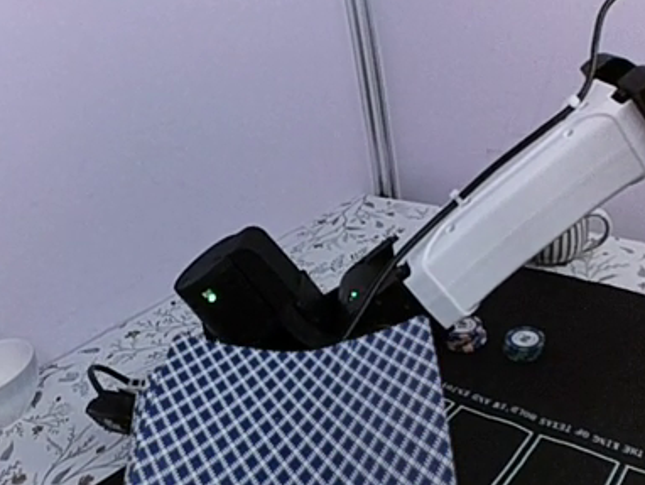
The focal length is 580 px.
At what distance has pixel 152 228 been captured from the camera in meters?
0.72

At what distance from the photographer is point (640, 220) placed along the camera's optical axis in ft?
2.42

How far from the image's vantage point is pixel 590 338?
52.5 cm

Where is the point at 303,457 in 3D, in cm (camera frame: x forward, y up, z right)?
(9.6, -3.8, -0.3)

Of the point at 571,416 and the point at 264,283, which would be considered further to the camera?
the point at 571,416

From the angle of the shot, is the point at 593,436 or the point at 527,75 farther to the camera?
the point at 527,75

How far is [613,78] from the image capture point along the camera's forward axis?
1.074 feet

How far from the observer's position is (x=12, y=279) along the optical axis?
588mm

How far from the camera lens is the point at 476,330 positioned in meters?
0.55

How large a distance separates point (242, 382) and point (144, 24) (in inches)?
25.77

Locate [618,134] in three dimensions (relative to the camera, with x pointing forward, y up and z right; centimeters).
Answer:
(29.7, 6.2, 17.0)

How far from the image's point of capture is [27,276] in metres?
0.60

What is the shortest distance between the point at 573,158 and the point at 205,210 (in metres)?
0.56

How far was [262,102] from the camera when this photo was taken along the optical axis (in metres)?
0.82

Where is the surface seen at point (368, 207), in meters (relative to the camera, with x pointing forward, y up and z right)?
(0.952, 0.059, 0.077)

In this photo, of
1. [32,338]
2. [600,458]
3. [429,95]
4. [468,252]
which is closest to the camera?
[468,252]

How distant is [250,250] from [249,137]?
0.49m

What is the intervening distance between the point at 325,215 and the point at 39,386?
1.717 feet

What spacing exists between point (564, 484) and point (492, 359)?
16.7cm

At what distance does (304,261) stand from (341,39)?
38.7 centimetres

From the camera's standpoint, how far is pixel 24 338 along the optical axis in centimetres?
60.8

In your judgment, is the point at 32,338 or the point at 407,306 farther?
the point at 32,338

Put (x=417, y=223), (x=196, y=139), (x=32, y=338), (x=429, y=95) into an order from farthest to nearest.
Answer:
(x=429, y=95)
(x=417, y=223)
(x=196, y=139)
(x=32, y=338)
